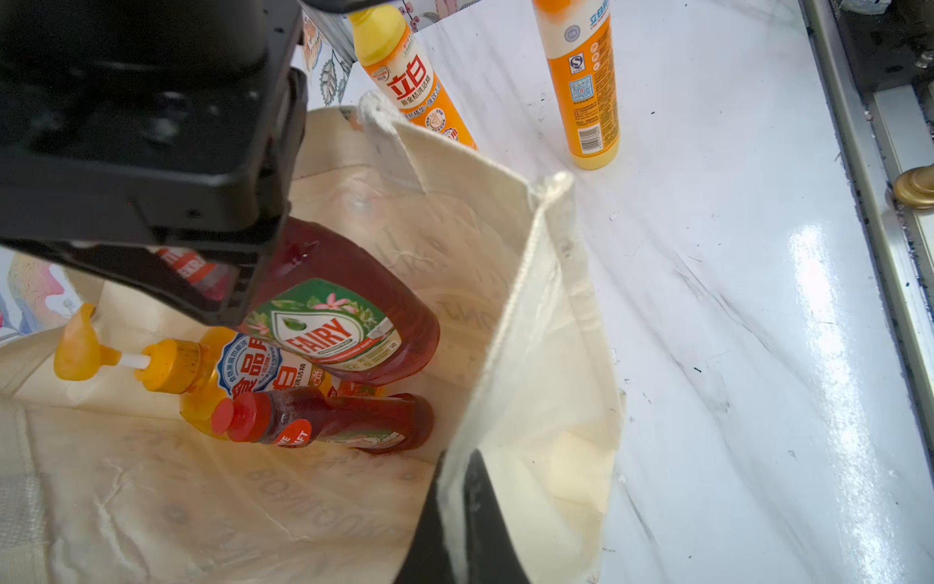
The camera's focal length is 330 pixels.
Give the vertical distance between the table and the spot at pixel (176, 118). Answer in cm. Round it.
32
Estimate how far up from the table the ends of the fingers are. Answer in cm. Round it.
24
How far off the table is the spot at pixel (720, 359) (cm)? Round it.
0
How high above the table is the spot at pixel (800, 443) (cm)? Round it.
0
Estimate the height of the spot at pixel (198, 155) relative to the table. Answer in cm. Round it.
31
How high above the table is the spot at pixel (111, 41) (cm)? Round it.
33
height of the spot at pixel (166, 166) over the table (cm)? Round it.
32
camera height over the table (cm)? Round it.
34
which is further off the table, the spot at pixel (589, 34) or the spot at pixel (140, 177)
spot at pixel (140, 177)
